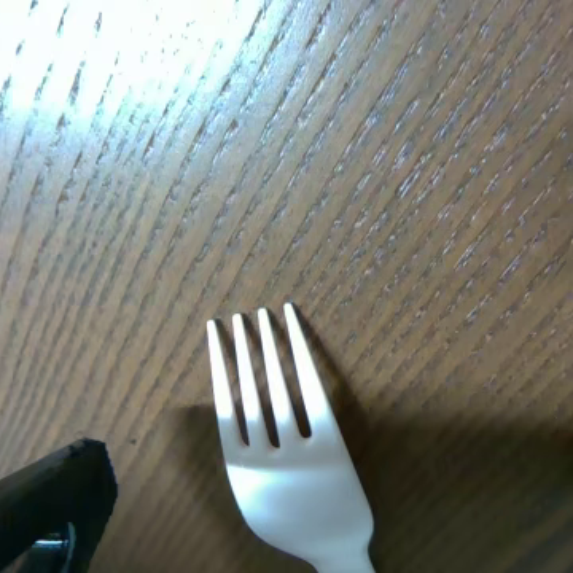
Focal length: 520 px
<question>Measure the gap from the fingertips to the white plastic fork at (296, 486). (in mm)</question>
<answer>Around 10 millimetres, I'd say.</answer>
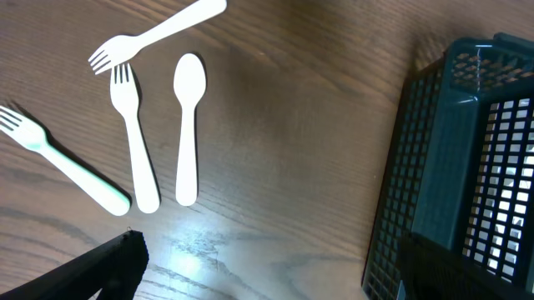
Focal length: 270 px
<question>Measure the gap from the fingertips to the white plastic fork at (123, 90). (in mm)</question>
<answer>Around 264 millimetres, I'd say.</answer>
